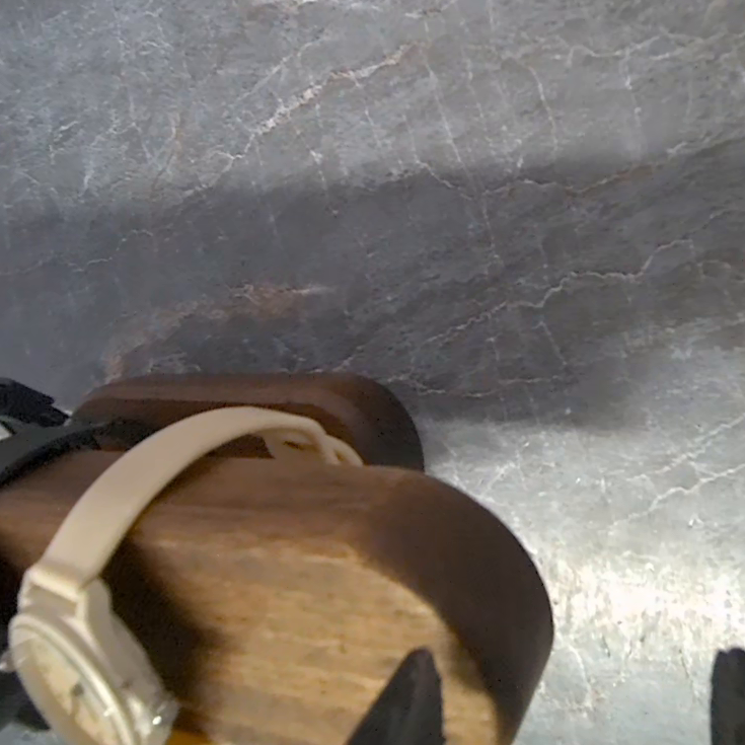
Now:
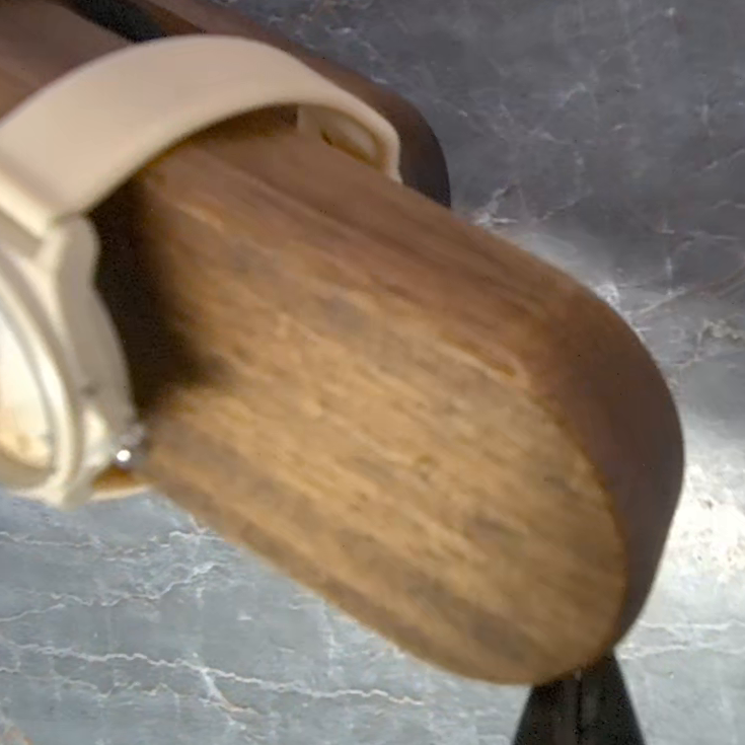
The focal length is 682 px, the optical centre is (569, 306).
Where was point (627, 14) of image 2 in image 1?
[537, 412]
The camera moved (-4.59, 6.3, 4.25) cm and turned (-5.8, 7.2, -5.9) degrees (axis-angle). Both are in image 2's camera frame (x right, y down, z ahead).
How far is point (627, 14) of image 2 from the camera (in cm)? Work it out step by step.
Same point in image 1: (537, 412)
Lens distortion: small, but non-square pixels can throw off triangulation
Depth ≈ 14.3 cm
